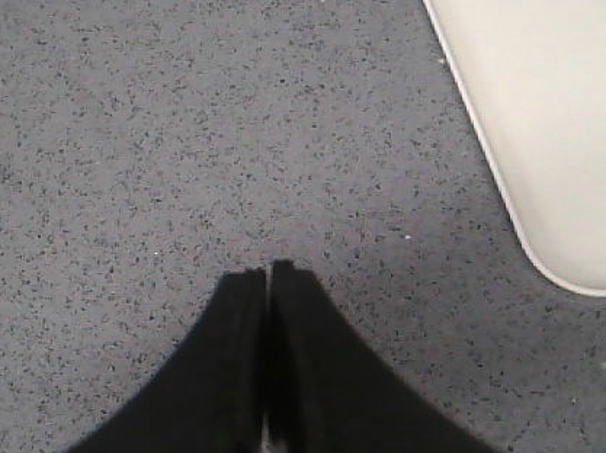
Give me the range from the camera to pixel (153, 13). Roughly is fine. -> Approximately 0.45 m.
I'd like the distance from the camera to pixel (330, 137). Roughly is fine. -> Approximately 0.40 m.
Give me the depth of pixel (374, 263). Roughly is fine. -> That's 0.38 m.
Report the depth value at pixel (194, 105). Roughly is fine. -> About 0.42 m.
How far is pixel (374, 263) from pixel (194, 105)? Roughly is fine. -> Best guess: 0.15 m.
